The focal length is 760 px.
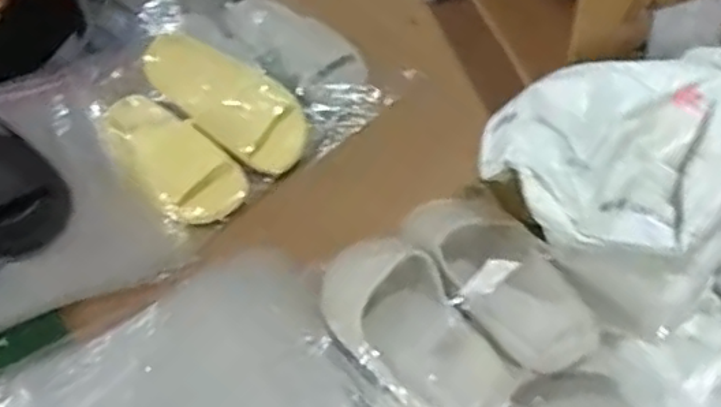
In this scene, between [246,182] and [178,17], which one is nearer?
[246,182]

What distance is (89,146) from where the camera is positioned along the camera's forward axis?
0.99 metres

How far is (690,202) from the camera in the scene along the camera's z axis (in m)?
0.65

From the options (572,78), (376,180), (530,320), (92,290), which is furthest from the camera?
(376,180)

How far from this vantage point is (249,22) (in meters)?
0.97

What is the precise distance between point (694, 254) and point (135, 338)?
54.4 cm

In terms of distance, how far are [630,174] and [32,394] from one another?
60.5 centimetres

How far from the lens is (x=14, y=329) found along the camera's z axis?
0.81 meters

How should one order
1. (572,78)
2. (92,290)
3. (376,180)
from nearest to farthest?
(572,78), (92,290), (376,180)

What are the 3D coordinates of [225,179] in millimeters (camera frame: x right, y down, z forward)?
(-157, -31, 901)

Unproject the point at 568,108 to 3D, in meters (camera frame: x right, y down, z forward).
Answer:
(0.212, -0.097, 0.752)

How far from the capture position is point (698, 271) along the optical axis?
26.54 inches

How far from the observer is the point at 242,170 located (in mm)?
901

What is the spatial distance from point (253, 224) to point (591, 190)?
392mm

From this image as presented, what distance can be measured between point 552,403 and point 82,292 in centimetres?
51.5

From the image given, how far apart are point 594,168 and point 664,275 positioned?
0.11 metres

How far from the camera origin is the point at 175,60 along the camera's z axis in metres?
0.94

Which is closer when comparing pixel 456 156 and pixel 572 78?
pixel 572 78

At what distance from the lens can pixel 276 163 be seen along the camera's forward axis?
0.90 meters

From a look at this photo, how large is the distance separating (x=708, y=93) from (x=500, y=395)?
1.259 feet

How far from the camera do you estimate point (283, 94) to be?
0.92 meters

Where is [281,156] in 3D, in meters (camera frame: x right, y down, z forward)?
(-0.092, -0.059, 0.904)

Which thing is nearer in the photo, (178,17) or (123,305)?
(123,305)
